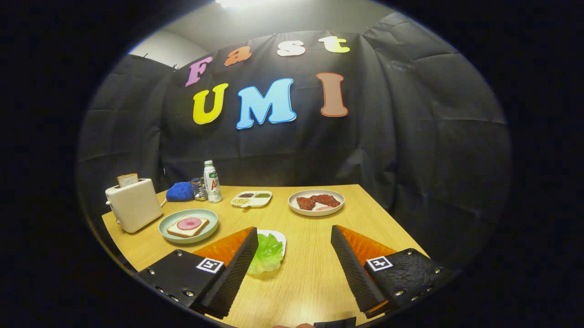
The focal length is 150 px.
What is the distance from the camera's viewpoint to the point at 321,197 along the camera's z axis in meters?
0.480

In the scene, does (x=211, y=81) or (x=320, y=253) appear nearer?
(x=320, y=253)

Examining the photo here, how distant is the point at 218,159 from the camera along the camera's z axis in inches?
28.54

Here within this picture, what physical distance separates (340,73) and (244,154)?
2.177 ft

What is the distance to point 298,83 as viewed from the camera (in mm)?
615

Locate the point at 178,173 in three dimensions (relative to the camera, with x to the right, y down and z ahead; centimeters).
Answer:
(-82.1, 3.1, 79.5)

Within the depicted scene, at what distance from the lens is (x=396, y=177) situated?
24.42 inches

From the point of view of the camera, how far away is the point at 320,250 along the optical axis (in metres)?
0.240

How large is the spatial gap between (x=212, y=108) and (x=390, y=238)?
1.023 metres

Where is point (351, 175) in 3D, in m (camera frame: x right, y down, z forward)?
(0.250, 0.027, 0.652)

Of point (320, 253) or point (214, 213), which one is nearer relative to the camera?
point (320, 253)

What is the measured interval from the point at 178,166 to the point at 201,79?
2.368 ft

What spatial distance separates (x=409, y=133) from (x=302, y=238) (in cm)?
66.7

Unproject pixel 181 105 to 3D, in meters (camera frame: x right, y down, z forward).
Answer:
(-0.824, -0.527, 0.731)

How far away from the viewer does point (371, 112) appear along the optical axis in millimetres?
589

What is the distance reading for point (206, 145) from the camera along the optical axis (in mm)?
733

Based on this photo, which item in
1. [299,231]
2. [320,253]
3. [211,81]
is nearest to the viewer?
[320,253]

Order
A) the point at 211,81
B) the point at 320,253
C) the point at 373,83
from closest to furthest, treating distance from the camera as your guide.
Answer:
the point at 320,253
the point at 373,83
the point at 211,81

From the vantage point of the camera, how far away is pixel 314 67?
1.882 ft

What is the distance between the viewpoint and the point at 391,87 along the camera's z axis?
0.505 meters

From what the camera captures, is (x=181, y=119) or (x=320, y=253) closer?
(x=320, y=253)

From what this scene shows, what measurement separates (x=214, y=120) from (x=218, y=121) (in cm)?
3.3

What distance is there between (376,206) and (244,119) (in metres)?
0.714
